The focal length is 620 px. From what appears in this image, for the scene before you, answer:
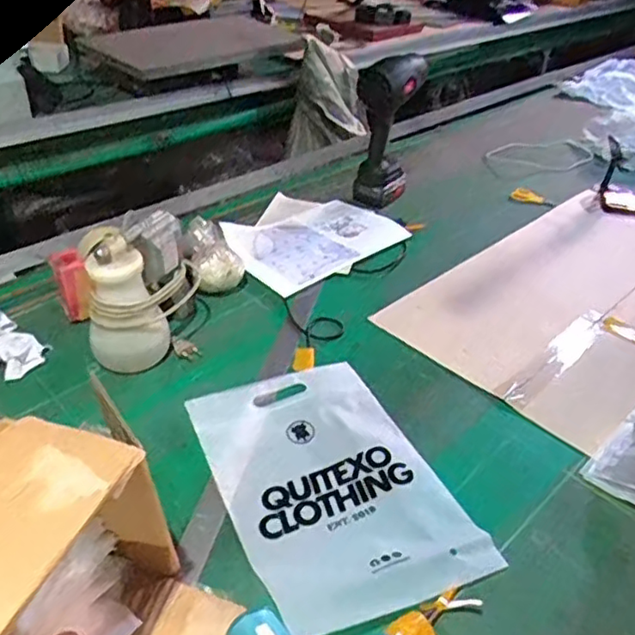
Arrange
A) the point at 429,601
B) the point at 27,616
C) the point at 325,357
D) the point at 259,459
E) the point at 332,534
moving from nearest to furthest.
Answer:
the point at 27,616, the point at 429,601, the point at 332,534, the point at 259,459, the point at 325,357

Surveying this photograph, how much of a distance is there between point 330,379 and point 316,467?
0.478 feet

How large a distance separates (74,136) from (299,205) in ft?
2.761

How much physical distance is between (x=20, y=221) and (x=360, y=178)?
1317mm

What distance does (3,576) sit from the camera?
391mm

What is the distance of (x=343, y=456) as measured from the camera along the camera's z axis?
0.771m

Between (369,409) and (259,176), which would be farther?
(259,176)

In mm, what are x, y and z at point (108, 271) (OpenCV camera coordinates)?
(-272, -60, 806)

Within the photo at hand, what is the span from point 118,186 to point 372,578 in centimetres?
181.4

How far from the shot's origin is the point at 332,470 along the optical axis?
0.758 metres

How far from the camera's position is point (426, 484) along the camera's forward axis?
2.436ft

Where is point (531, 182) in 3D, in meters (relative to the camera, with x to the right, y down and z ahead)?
(0.519, -0.327, 1.501)

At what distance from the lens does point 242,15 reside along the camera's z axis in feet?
7.977

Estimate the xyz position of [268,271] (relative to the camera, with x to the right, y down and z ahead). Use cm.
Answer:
(-8.5, -7.9, 107.4)

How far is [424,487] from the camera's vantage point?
738 millimetres

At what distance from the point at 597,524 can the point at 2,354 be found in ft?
2.651

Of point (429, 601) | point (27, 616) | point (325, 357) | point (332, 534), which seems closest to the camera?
point (27, 616)

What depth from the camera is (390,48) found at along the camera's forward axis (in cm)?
257.6

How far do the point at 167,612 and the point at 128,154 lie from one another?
1721mm

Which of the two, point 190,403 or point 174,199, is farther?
point 174,199

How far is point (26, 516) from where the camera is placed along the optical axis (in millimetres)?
425

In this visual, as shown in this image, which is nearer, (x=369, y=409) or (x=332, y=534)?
(x=332, y=534)

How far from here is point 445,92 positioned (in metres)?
2.756
